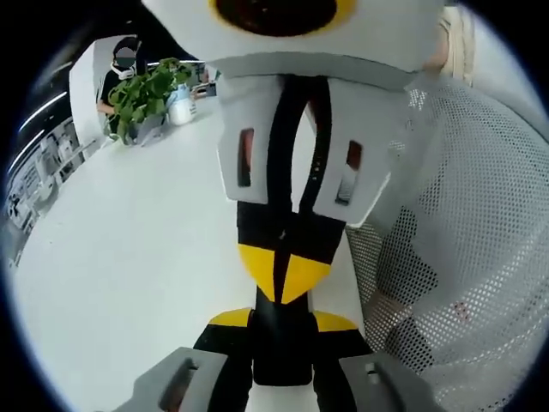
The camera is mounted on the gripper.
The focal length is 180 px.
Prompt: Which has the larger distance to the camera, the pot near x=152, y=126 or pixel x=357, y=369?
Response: The pot near x=152, y=126, I'd say.

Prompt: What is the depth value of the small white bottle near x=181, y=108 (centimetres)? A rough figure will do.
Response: 45 cm or so.

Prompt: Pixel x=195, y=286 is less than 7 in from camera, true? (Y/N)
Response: Y

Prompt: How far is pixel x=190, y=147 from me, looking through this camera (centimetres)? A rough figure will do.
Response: The camera is 34 cm from pixel x=190, y=147.

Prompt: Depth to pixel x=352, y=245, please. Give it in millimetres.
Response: 173 mm.

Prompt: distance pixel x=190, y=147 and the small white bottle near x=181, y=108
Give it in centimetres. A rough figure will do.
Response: I get 28 cm.

